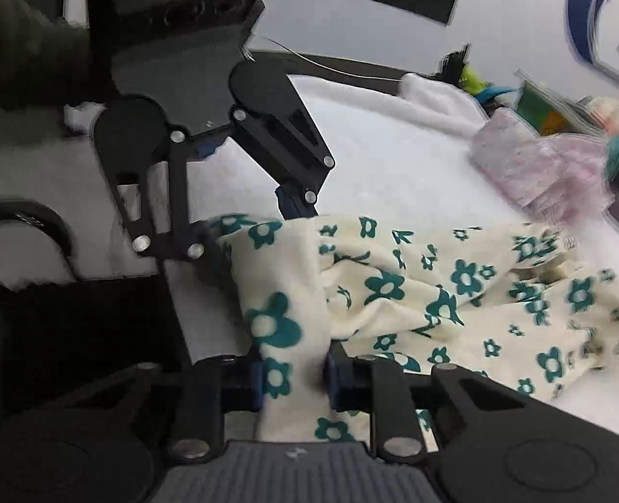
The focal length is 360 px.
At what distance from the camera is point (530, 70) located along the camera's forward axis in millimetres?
2071

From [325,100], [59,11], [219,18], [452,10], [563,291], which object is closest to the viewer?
[219,18]

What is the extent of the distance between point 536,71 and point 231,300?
9.314ft

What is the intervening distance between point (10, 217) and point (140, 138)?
39.5 cm

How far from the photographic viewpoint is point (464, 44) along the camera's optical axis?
7.338ft

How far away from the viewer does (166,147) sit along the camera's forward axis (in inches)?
6.43

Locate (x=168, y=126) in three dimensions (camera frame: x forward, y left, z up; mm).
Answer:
(161, 68, 61)

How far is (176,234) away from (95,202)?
134.9 cm

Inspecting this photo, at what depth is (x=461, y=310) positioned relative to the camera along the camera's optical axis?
235mm

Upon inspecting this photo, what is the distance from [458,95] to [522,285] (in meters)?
0.487

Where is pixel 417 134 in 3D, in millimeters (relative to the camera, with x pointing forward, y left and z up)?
(518, -165, 179)

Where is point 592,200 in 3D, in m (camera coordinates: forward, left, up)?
(0.388, -0.393, 0.072)

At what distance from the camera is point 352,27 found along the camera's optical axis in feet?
6.256

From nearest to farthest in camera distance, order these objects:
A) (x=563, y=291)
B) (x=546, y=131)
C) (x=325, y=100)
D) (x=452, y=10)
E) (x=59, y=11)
(x=563, y=291), (x=325, y=100), (x=546, y=131), (x=59, y=11), (x=452, y=10)

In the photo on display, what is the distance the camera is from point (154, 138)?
15.8 centimetres

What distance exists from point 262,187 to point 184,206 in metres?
0.150

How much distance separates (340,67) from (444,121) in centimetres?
34.7

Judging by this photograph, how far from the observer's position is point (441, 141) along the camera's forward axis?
1.714 feet

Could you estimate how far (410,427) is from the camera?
0.064 m

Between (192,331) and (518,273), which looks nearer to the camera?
(192,331)

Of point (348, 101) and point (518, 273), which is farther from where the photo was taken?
point (348, 101)

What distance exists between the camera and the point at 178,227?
162 millimetres
